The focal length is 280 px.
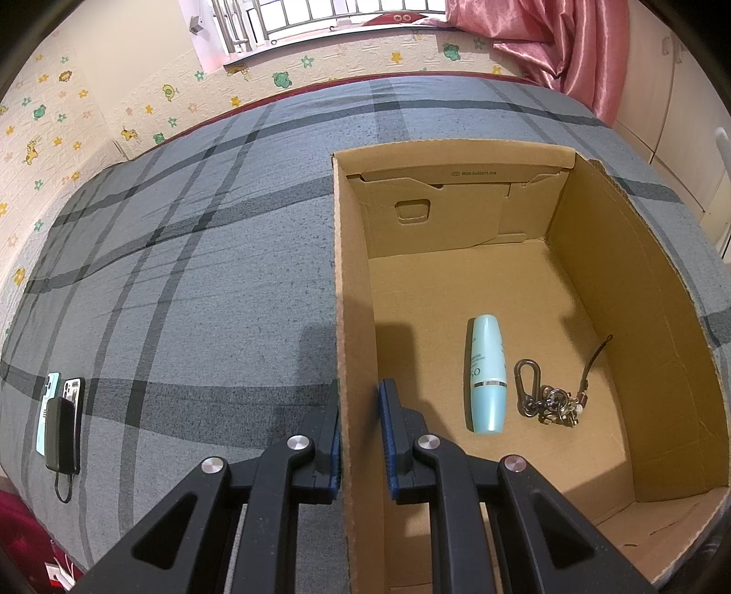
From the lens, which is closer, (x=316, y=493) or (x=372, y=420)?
(x=316, y=493)

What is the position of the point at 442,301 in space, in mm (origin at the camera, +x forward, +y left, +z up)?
(233, -70, 13)

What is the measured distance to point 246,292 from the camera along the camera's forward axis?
0.282 m

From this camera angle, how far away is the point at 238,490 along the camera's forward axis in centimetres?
6.2

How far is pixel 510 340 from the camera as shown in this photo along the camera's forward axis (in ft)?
0.673

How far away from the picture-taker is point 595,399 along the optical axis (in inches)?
6.45

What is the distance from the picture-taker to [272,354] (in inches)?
9.35

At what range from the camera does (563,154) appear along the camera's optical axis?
6.43 inches

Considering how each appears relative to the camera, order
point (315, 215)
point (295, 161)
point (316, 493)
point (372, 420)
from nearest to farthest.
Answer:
point (316, 493)
point (372, 420)
point (315, 215)
point (295, 161)

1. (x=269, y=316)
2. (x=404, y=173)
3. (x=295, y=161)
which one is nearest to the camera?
(x=404, y=173)

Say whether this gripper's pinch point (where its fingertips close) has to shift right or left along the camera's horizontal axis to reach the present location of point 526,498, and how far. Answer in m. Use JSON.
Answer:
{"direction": "right", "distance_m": 0.042}

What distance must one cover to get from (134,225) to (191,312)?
383 millimetres

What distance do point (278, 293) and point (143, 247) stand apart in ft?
1.121

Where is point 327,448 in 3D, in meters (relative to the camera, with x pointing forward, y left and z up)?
(0.078, 0.010, -0.039)

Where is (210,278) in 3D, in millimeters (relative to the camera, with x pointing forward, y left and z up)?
(305, 182, 47)

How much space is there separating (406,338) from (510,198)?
157 millimetres

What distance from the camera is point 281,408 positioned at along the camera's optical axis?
21.1 centimetres

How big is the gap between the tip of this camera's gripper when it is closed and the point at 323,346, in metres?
0.110

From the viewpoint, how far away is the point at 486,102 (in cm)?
46.5

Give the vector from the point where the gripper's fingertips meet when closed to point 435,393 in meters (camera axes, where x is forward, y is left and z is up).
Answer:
(0.065, -0.055, -0.021)

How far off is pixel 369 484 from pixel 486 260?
8.84 inches

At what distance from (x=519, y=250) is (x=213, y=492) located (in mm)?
300

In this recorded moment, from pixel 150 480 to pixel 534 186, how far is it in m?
0.453

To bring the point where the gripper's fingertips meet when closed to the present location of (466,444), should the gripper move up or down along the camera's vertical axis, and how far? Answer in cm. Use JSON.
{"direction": "down", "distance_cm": 5.5}

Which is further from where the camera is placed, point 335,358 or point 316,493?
point 335,358

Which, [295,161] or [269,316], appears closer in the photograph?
[269,316]

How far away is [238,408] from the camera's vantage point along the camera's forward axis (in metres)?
0.215
